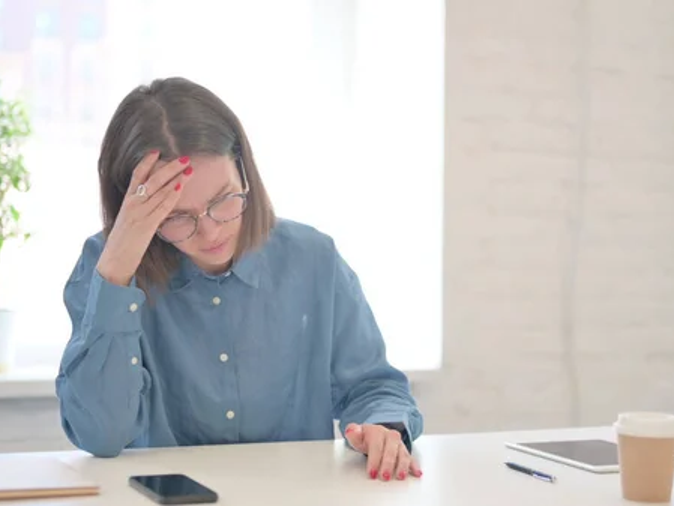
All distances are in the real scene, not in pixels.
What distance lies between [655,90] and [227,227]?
1.78m

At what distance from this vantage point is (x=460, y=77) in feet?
9.49

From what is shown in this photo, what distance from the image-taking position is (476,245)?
292 centimetres

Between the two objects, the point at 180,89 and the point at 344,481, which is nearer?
the point at 344,481

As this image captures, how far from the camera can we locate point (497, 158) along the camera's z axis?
2939 mm

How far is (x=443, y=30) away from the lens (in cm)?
288

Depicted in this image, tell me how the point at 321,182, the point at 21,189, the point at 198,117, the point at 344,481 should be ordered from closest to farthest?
the point at 344,481, the point at 198,117, the point at 21,189, the point at 321,182

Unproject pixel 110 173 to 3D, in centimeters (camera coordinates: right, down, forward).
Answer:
(-36, -12, 180)

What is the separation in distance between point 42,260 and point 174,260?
1.02 metres

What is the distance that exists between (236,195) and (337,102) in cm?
136

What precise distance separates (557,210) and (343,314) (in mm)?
1232

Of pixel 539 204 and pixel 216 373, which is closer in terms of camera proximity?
pixel 216 373

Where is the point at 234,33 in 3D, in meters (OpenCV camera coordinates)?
(-0.26, -0.56, 2.96)

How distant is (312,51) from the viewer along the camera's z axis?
3040 millimetres

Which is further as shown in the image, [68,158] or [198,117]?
[68,158]

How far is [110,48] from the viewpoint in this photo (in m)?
2.85

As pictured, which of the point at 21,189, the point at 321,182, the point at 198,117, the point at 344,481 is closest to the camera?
the point at 344,481

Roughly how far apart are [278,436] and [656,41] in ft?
5.91

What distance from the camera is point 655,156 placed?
10.3ft

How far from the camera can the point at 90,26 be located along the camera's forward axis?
2.84m

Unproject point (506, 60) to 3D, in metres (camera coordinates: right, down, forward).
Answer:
(0.44, -0.49, 2.95)

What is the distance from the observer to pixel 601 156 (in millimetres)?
3067

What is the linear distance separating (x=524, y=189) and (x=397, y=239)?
1.17ft
